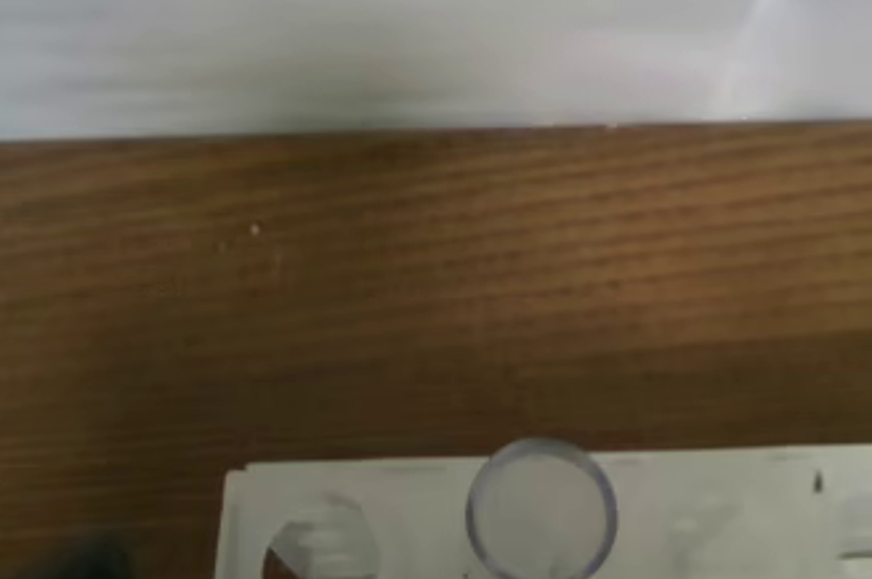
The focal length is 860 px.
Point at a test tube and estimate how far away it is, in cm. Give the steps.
Position in the image: (541, 495)
Edges: (486, 462), (593, 569)
Size in pixels = √((593 - 486)² + (569 - 462)²) = 151 px
Actual size ≈ 2.3 cm
Depth = focal length · actual size / size in pixels = 860 · 2.3 / 151 = 13.1 cm
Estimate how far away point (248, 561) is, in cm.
12.9
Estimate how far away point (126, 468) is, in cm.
22.5
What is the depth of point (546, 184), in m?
0.276
